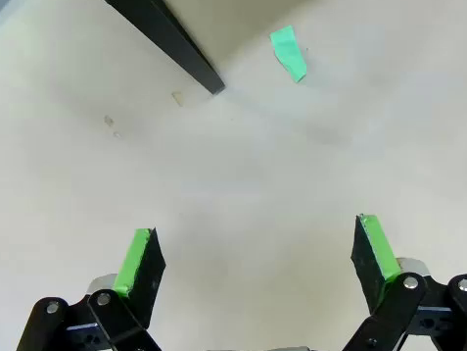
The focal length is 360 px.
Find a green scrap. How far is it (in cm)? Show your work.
Location: (287, 53)
Opposite edges: (277, 59), (301, 51)
Size in pixels = sqrt((301 - 277)**2 + (59 - 51)**2) = 25 px
True size ~ 1.8 cm
Distance from the camera = focal length * true size / size in pixels = 360 * 1.8 / 25 = 25.9 cm
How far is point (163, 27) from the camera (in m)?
0.137
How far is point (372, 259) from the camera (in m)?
0.106
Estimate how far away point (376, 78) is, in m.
0.233
